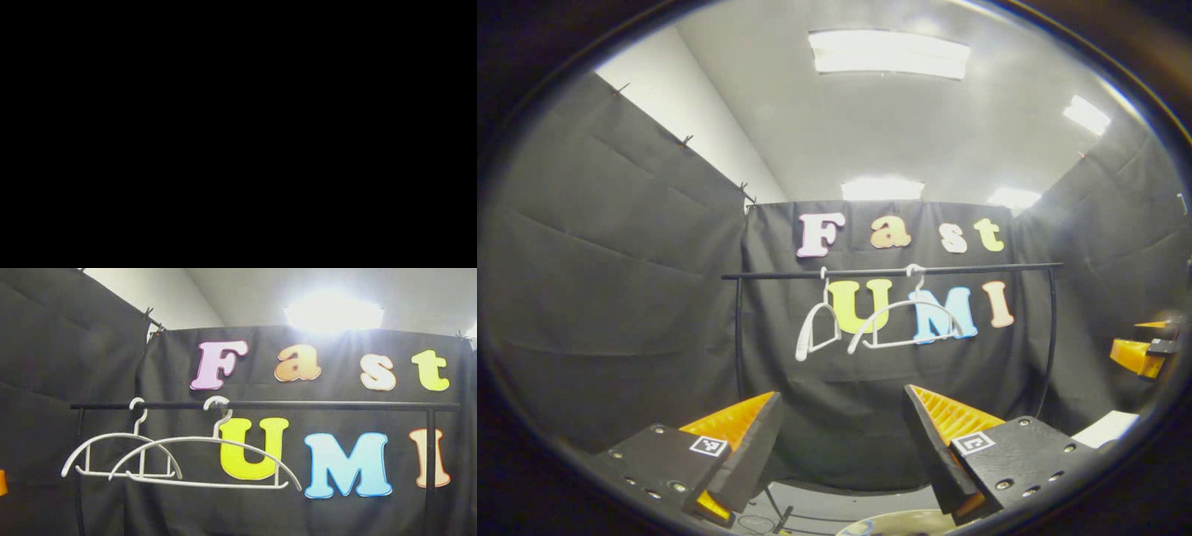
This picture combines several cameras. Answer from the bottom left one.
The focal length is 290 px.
Q1. Which is closest to the camera between pixel 326,318 and pixel 456,420?
(a) pixel 326,318
(b) pixel 456,420
A1. (b) pixel 456,420

Q2. In this picture, how far from the camera is pixel 248,518?
(a) 2.18 m
(b) 9.82 m
(c) 4.63 m
(d) 1.03 m
A2. (d) 1.03 m

Q3. Is pixel 173,285 nearer the camera than pixel 264,381 is?
(a) No
(b) Yes
A3. (a) No

Q4. Is pixel 184,296 nearer than 1.2 m to the camera or not?
(a) Yes
(b) No
A4. (b) No

Q5. How far is pixel 325,394 from where the picture was taken?
(a) 2.36 m
(b) 1.20 m
(c) 9.19 m
(d) 4.66 m
A5. (b) 1.20 m

